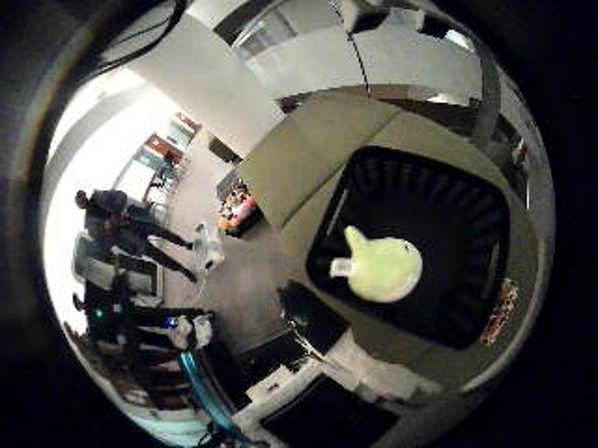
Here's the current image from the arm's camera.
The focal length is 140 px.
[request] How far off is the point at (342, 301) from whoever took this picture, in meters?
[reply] 0.194
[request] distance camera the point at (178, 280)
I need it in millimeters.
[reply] 1703
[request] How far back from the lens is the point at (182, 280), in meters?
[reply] 1.626
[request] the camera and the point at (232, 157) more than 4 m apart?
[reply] no
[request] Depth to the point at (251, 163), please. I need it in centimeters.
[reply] 73.7
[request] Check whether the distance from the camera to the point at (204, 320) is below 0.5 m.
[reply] no
